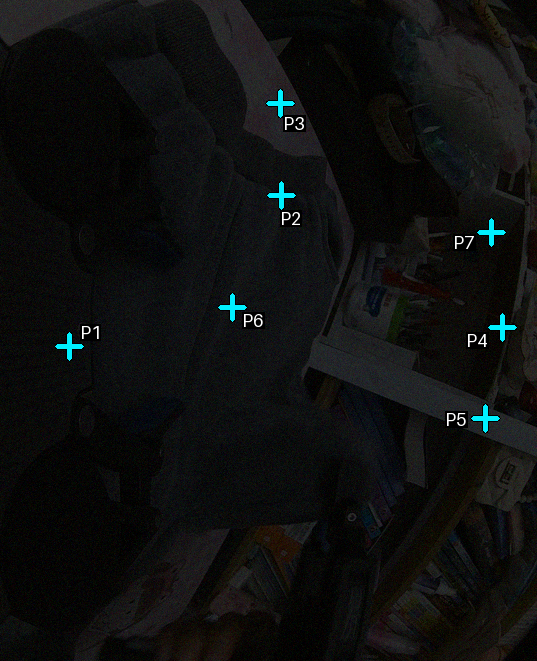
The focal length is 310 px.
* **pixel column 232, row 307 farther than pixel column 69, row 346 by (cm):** 11.4
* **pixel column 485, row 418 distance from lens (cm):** 32.6
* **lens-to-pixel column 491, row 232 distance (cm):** 52.3
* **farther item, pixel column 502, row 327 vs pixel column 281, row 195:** pixel column 502, row 327
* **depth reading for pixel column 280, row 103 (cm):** 19.5
